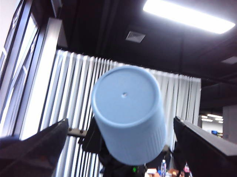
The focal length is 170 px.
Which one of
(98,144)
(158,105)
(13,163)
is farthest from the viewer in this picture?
(98,144)

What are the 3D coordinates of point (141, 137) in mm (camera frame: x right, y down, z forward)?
(16, 38, 132)

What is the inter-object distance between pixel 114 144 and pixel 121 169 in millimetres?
165

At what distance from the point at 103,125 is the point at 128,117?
0.069ft

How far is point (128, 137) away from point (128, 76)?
51 millimetres

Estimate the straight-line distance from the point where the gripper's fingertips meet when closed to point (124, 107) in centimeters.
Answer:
1.3

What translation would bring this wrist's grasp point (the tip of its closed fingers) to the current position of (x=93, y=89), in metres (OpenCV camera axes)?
(-0.024, -0.026, 0.011)

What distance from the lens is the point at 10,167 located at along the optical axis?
7.2 centimetres

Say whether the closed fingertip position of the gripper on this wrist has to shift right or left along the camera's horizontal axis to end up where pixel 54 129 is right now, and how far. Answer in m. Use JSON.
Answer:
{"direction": "left", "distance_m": 0.043}

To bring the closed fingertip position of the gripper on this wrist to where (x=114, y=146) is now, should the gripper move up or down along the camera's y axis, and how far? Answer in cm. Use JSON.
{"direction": "down", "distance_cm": 2.3}

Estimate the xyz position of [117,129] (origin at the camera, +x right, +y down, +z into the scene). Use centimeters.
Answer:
(-0.3, 3.1, 12.6)

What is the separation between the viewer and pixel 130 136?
0.129 metres

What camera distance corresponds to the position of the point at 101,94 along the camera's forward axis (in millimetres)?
140

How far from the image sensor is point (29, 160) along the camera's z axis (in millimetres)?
85

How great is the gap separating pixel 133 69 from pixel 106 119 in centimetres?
5.0

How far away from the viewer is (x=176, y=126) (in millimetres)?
126

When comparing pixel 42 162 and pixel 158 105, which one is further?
pixel 158 105

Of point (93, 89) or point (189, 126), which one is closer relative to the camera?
point (189, 126)

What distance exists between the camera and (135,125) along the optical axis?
123 mm

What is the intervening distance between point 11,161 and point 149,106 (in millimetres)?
89

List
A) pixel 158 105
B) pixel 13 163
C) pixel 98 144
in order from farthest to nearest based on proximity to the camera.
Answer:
1. pixel 98 144
2. pixel 158 105
3. pixel 13 163

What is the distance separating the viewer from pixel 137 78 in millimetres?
143

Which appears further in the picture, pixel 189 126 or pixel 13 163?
pixel 189 126

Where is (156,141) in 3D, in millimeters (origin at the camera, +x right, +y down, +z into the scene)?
(30, 45, 143)

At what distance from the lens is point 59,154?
0.382 ft

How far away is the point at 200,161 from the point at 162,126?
0.157ft

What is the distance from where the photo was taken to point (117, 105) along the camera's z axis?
133mm
